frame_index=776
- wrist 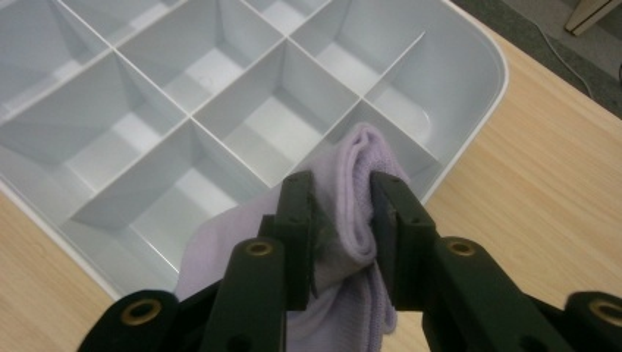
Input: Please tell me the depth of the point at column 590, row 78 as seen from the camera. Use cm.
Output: 137.6 centimetres
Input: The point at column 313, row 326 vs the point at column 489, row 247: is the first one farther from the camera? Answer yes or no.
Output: no
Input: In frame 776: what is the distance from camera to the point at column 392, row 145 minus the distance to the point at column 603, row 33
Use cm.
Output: -126.1 centimetres
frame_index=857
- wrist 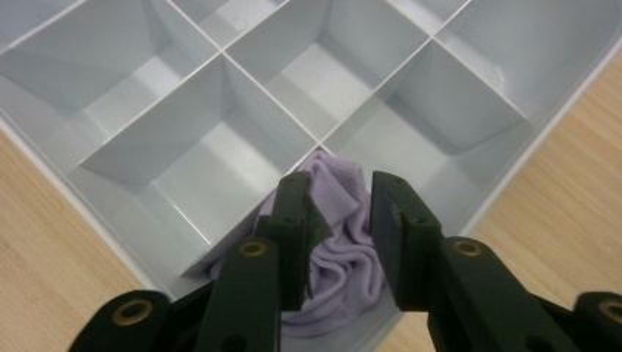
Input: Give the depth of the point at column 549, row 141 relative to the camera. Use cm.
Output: 21.0 centimetres
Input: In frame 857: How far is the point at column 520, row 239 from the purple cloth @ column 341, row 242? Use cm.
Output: 13.0 centimetres
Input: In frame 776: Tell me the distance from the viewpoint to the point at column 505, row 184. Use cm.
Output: 25.7 centimetres
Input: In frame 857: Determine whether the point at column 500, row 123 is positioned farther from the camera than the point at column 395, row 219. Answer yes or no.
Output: yes
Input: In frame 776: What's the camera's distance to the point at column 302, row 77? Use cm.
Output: 21.8 centimetres
